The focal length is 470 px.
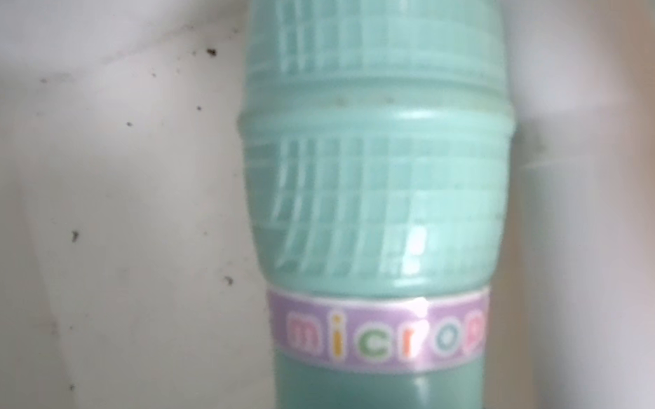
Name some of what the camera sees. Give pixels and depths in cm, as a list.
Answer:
- mint microphone (372, 101): 6.7 cm

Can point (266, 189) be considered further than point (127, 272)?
No

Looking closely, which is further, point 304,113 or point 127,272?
point 127,272

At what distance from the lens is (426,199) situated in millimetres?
70

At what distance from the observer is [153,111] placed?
127 millimetres

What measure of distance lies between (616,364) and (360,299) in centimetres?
4.9

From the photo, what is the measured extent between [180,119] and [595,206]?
0.100 meters

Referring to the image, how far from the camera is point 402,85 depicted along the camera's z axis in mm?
67

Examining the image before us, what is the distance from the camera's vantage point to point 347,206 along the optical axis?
0.231ft

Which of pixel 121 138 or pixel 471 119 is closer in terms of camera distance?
pixel 471 119

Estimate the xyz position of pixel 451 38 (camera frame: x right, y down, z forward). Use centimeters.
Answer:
(1.9, -2.4, 6.9)

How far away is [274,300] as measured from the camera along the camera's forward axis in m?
0.081

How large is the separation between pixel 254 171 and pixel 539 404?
0.239 feet

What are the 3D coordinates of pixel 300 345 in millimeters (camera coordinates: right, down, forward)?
(-4, 21, 78)

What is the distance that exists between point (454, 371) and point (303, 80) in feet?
0.159

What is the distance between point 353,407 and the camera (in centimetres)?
7.4

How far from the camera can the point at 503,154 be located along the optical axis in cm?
7.6

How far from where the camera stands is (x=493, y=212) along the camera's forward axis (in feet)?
0.250
